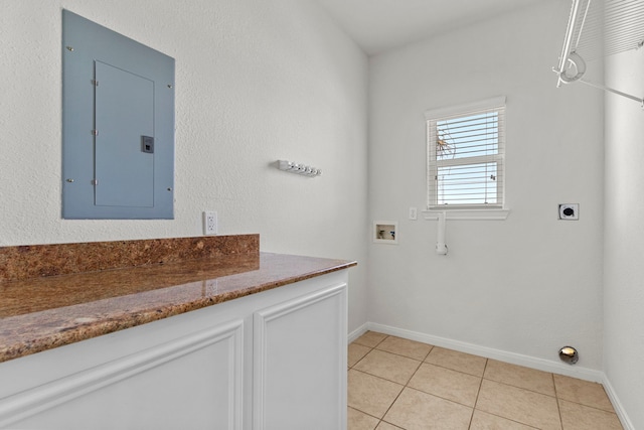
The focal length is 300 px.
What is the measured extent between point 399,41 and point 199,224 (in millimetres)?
2371

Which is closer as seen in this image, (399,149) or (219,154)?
(219,154)

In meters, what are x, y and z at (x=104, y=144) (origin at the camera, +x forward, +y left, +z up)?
(1.10, 0.79, 0.26)

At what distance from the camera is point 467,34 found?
2447 mm

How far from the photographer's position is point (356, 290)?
273cm

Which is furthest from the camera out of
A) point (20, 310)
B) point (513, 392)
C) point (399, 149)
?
point (399, 149)

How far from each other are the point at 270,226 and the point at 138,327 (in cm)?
121

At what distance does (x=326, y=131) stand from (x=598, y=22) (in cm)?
157

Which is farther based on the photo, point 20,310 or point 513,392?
point 513,392

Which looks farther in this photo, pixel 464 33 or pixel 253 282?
pixel 464 33

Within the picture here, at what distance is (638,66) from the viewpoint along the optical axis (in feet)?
4.65

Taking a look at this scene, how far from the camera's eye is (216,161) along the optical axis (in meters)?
1.52

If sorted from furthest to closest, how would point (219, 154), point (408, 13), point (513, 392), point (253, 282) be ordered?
point (408, 13) > point (513, 392) > point (219, 154) > point (253, 282)

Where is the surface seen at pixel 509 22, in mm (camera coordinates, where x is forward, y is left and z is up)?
(2277, -1408, 1442)

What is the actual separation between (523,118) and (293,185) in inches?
69.3

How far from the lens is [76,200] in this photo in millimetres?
1049

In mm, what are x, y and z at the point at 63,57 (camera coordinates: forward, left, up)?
(1015, 863, 525)

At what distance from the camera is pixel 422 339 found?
8.59 feet

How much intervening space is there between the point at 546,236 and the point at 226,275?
7.32ft

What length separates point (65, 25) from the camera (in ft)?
3.35

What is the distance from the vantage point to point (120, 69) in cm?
115

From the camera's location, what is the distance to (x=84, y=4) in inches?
42.2

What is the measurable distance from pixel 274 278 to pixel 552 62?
247cm
